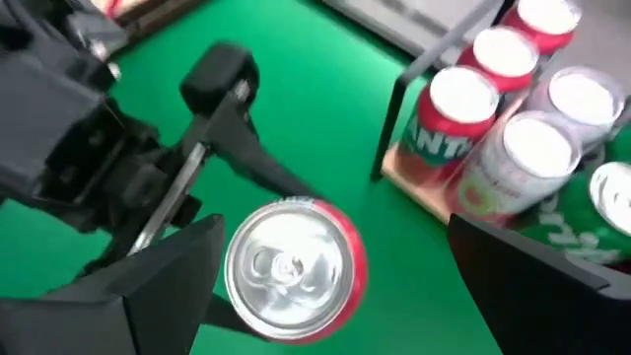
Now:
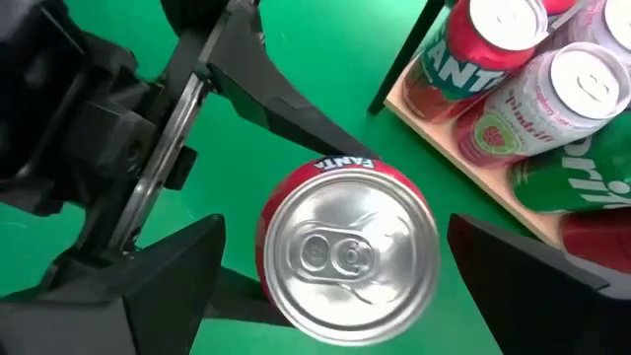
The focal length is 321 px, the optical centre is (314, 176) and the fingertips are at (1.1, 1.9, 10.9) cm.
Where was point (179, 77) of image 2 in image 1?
[189, 144]
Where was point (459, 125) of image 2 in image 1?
[450, 189]
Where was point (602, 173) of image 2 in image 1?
[573, 225]
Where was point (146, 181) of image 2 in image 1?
[157, 212]
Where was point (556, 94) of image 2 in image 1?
[512, 155]
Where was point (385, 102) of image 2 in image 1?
[381, 170]
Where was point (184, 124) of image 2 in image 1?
[190, 177]
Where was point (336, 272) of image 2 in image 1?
[276, 280]
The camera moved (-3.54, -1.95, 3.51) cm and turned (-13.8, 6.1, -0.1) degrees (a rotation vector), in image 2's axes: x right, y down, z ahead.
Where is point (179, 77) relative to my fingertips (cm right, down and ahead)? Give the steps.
Same point in image 1: (189, 144)
Lens distortion: small
Corrected for the turn = (189, 144) rotated by (13.8, -6.1, 0.1) degrees = (139, 58)
Shift in x = 139 - 179 = -40 px
Pixels from centre = 139 - 314 = -175 px
Depth = (focal length * move right - pixels from centre * move ahead) / shift = (321 * (-3.54) - (-175) * 3.51) / (-40) = (-1136.34 - (-614.25)) / (-40) = -522.09 / (-40) = 13.1 cm
Right of the camera = (x - centre x) * depth / focal length = (179 - 314) * 13.1 / 321 = -5.5 cm
Down from the camera = (y - centre y) * depth / focal length = (77 - 176) * 13.1 / 321 = -4.0 cm
Offset = (right, down, depth) - fingertips = (-5.5, -4.0, 13.1) - (1.1, 1.9, 10.9) = (-6.6, -5.9, 2.2) cm
Between the fingers? no
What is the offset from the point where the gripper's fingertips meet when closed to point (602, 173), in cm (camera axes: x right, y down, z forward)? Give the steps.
Same point in image 1: (573, 225)
Lens distortion: small
Corrected for the turn = (573, 225) rotated by (13.8, -6.1, 0.1) degrees = (519, 147)
Shift in x = 519 - 602 = -83 px
Pixels from centre = 519 - 314 = 205 px
Depth = (focal length * move right - pixels from centre * move ahead) / shift = (321 * (-3.54) - 205 * 3.51) / (-83) = (-1136.34 - 719.55) / (-83) = -1855.89 / (-83) = 22.4 cm
Right of the camera ~ 20.5 cm
Down from the camera ~ -0.2 cm
Offset = (right, down, depth) - fingertips = (20.5, -0.2, 22.4) - (1.1, 1.9, 10.9) = (19.4, -2.1, 11.5) cm
Between the fingers? no
